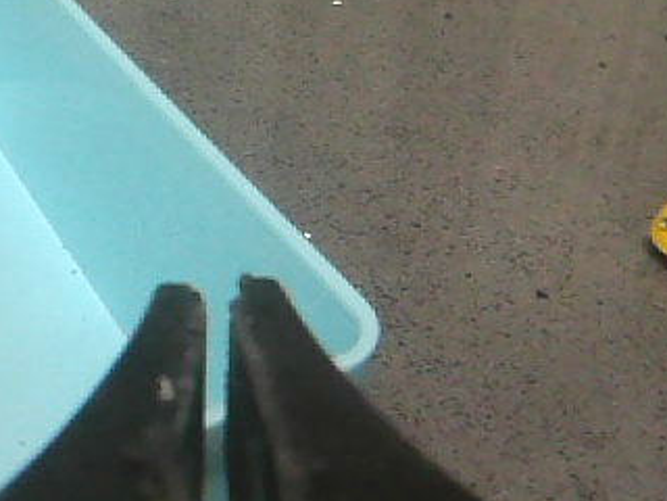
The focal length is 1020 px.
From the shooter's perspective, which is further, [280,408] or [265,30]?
[265,30]

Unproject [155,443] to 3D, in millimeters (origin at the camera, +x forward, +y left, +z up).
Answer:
(78, 13, -14)

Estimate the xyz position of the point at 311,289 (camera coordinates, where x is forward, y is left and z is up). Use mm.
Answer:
(250, 5, -9)

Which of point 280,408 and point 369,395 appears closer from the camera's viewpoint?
point 280,408

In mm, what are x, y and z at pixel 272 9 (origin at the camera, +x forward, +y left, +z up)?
(580, 34, 138)

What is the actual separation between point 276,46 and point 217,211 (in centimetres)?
28.6

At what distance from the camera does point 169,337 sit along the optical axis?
9.7 cm

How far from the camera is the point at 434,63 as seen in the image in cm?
55.1

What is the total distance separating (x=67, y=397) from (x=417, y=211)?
0.178 metres

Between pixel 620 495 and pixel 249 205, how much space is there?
15.8 centimetres

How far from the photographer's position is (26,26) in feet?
1.208

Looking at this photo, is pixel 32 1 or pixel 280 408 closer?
pixel 280 408

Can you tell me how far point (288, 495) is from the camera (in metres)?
0.072

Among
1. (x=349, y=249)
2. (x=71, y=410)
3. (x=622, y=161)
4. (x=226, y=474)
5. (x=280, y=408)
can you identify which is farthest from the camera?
(x=622, y=161)

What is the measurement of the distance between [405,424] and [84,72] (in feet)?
0.516

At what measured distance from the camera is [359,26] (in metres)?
0.576

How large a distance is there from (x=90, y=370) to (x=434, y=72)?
277 mm

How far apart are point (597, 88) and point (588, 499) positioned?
0.271 m

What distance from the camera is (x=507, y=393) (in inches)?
14.60

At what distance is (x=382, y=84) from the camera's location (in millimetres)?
529

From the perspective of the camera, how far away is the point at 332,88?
0.519m

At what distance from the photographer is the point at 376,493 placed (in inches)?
2.87

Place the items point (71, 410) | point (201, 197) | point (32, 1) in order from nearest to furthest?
point (201, 197) < point (71, 410) < point (32, 1)
